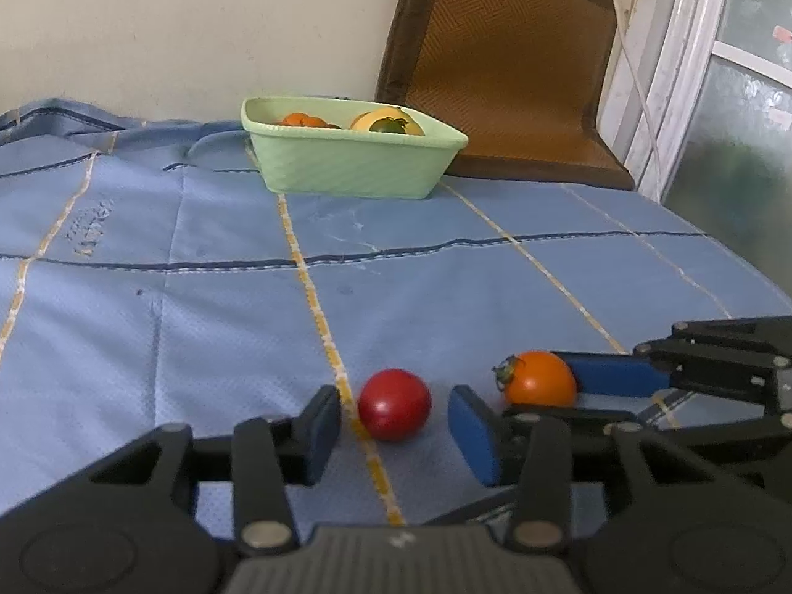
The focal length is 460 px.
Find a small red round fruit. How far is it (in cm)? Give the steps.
Pixel: (395, 399)
Opposite edges: (358, 405), (430, 405)
Apparent size = 430 - 358 = 72 px
True size ≈ 2.5 cm
Distance from the camera = focal length * true size / apparent size = 460 * 2.5 / 72 = 16.0 cm
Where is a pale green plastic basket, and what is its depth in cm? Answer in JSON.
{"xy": [299, 160], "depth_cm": 29.8}
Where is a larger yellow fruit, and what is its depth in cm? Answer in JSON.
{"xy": [391, 121], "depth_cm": 31.9}
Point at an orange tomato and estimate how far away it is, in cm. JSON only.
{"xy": [536, 377], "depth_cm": 17.0}
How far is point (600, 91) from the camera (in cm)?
62.5
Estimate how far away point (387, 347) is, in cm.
20.0
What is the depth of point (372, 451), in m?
0.154
